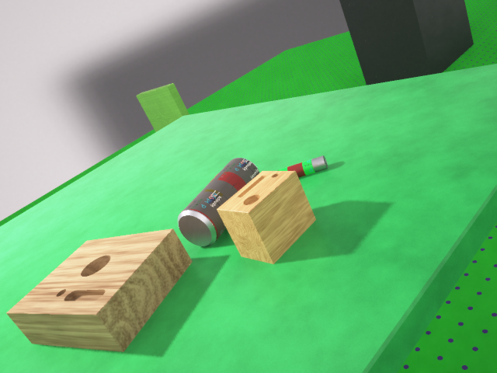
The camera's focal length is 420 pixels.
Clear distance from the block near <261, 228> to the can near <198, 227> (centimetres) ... 4.2
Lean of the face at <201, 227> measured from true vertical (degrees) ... 0
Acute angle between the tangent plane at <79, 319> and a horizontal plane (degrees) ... 90
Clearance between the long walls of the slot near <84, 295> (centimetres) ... 1.5
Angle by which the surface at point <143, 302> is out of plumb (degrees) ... 0
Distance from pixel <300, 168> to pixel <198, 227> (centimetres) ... 16.0
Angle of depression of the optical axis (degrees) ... 22
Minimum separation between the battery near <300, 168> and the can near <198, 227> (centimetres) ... 2.3
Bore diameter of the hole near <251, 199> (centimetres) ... 1.8
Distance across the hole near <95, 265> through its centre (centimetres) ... 3.6
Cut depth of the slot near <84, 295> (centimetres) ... 0.7
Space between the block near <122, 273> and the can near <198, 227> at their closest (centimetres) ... 2.2
